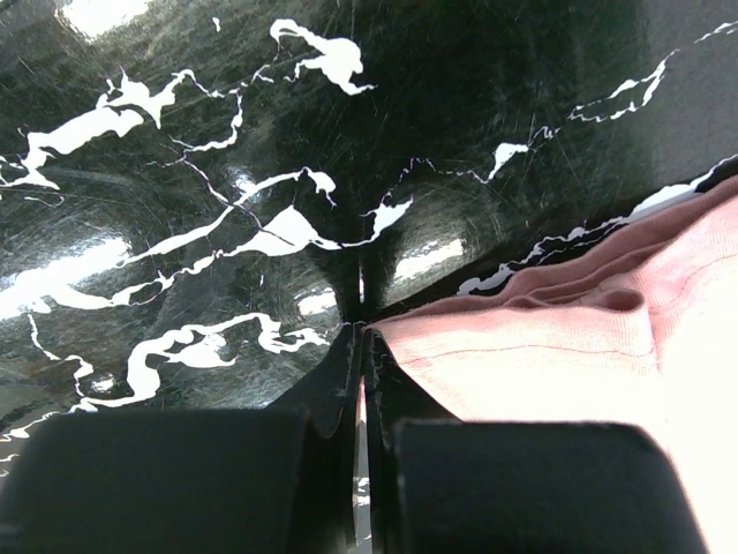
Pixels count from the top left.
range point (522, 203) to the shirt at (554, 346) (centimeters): 4.7
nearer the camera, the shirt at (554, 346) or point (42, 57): point (42, 57)
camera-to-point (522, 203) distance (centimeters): 12.2
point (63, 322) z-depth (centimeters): 14.6
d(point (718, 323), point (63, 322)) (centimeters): 20.7
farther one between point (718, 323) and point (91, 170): point (718, 323)
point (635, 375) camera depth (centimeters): 14.1
